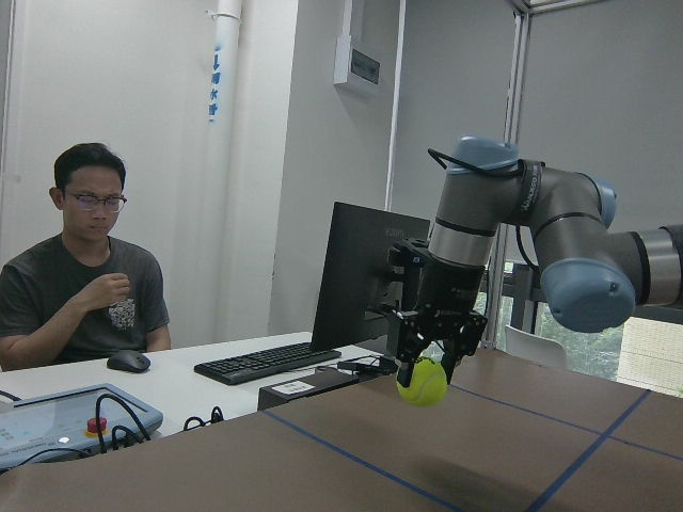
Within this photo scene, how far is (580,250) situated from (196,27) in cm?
265.5

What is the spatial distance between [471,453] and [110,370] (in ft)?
2.881

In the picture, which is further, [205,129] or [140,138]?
[205,129]

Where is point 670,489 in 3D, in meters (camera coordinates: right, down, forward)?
(0.432, 0.304, 0.645)

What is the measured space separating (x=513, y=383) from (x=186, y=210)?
2087 mm

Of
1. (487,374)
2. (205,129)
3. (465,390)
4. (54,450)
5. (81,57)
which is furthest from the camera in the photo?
(205,129)

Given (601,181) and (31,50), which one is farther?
(31,50)

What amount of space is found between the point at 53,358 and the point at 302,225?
4.531ft

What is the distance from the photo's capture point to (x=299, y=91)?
2422mm

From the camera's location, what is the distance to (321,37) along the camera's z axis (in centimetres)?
250.5

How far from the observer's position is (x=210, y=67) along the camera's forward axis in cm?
270.6

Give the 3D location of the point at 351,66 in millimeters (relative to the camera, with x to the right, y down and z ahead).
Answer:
(54, -1021, 2640)

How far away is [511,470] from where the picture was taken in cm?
65.2

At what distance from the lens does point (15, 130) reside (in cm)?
208.3

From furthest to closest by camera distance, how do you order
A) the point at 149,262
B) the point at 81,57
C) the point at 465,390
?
the point at 81,57 > the point at 149,262 > the point at 465,390

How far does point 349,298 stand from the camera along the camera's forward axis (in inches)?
43.09

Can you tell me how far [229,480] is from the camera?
1.837 feet

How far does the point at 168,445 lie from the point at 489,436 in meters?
0.465

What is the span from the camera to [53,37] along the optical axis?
7.072 feet

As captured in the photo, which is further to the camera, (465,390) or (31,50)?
(31,50)

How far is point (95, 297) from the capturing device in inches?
55.12

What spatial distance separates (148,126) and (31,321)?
140.9 cm

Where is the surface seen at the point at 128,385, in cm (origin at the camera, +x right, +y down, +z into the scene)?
(-47.0, 28.2, 109.3)
